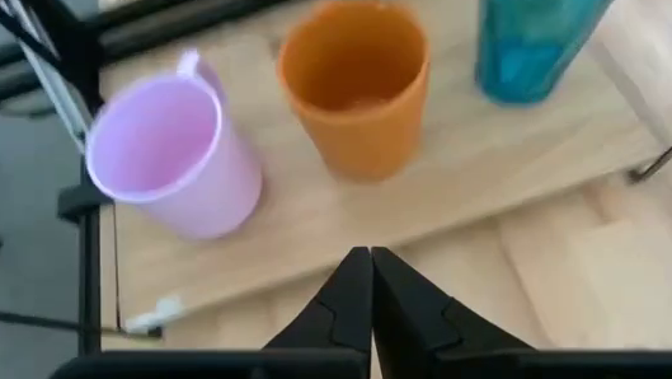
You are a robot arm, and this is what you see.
Query: Quick one: depth of the lilac mug at (168, 151)?
(a) 28.2 cm
(b) 14.5 cm
Result: (a)
Query: Give me the direct distance from the spot at pixel (8, 300) to the orange mug at (355, 82).
(a) 270.2 cm
(b) 153.8 cm
Result: (b)
Query: The spot at pixel (396, 265) — depth?
(a) 15.7 cm
(b) 5.4 cm
(c) 9.2 cm
Result: (c)
Query: Straight-line distance, the spot at pixel (432, 125) to the lilac mug at (168, 151)?
(a) 28.3 cm
(b) 19.3 cm
Result: (b)
Query: What's the z-distance of the orange mug at (355, 82) from the camera?
(a) 13.5 cm
(b) 29.0 cm
Result: (b)
Query: Give me the range from the camera to the spot at pixel (186, 101).
(a) 26.0 cm
(b) 46.4 cm
Result: (a)
Query: How far into the scene is the spot at pixel (431, 150), counting from the camera?
(a) 30.6 cm
(b) 9.0 cm
(c) 16.6 cm
Result: (a)
Query: Looking at this photo, is the spot at pixel (8, 300) or the spot at pixel (432, 125) farther from where the picture was taken?
(a) the spot at pixel (432, 125)
(b) the spot at pixel (8, 300)
Result: (b)
